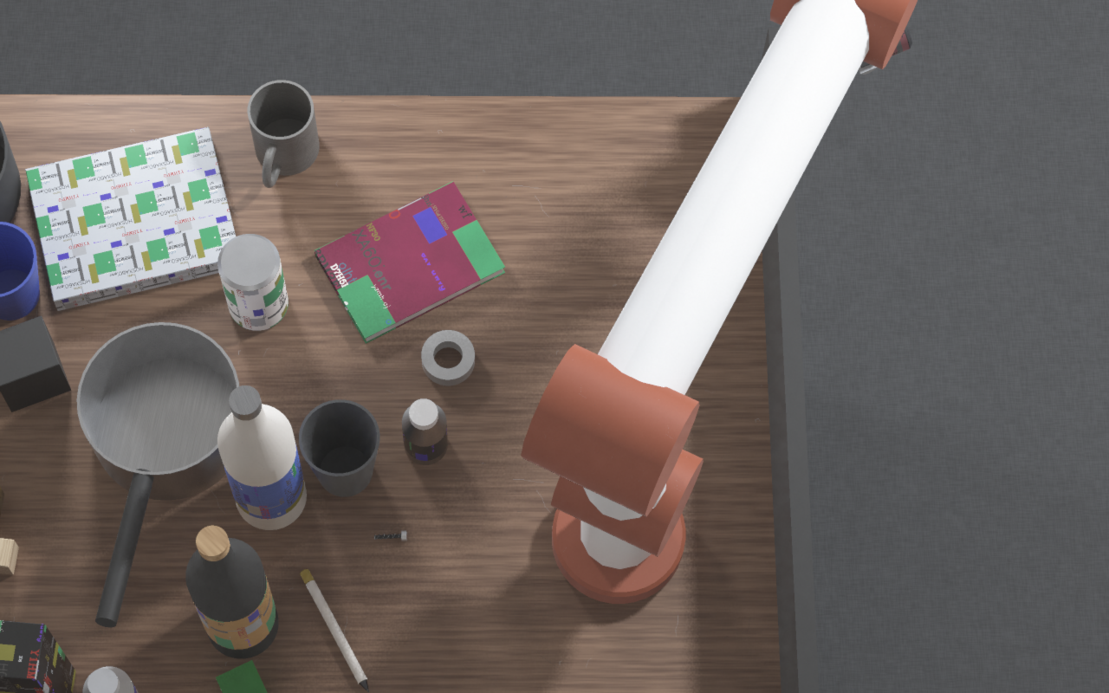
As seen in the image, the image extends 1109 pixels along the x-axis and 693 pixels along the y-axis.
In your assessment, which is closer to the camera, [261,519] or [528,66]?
[261,519]

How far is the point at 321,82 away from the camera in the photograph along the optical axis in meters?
3.740

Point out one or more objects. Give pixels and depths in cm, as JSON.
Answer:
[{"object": "bottle", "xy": [231, 594], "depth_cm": 235.7}]

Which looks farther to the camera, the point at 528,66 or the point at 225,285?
the point at 528,66

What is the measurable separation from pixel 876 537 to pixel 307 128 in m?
1.217

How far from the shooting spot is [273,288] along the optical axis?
2.593 m

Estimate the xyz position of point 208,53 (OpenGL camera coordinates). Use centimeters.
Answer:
(-53.3, 45.2, -375.4)

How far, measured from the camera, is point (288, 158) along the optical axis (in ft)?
8.886

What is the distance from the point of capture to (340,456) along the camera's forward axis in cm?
262.5

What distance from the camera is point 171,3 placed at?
378.4cm

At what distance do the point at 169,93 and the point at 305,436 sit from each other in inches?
52.10

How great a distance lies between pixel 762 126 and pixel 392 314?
0.639 m

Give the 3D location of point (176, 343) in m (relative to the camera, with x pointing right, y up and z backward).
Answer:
(-0.407, 0.003, -2.623)

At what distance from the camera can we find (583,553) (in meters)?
2.560

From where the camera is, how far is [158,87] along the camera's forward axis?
373.1 centimetres

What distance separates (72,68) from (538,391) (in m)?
1.380

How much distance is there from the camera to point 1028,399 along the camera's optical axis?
357.9cm

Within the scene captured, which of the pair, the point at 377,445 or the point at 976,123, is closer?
the point at 377,445
